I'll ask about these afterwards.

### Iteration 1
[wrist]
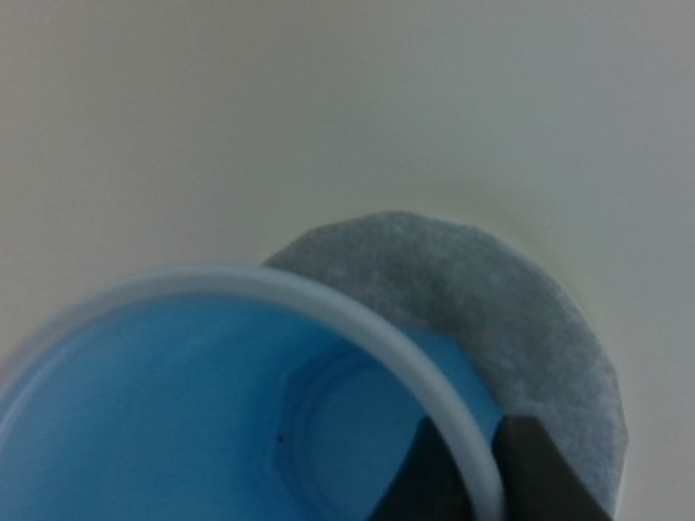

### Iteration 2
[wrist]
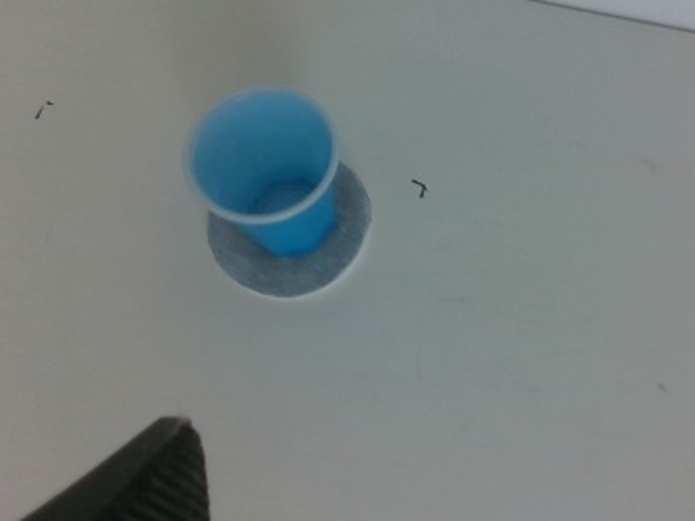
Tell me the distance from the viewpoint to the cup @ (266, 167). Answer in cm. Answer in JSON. {"value_cm": 48.1}
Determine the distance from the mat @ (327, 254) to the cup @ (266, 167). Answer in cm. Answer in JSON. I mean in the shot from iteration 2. {"value_cm": 6.1}
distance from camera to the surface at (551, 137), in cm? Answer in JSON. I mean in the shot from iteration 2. {"value_cm": 51.8}
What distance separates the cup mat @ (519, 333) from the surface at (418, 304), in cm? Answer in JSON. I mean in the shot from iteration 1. {"value_cm": 2.1}
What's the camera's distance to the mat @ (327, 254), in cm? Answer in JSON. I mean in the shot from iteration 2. {"value_cm": 50.4}
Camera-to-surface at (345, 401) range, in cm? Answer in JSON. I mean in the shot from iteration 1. {"value_cm": 18.0}
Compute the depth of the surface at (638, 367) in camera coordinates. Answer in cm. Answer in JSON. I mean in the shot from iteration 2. {"value_cm": 46.0}
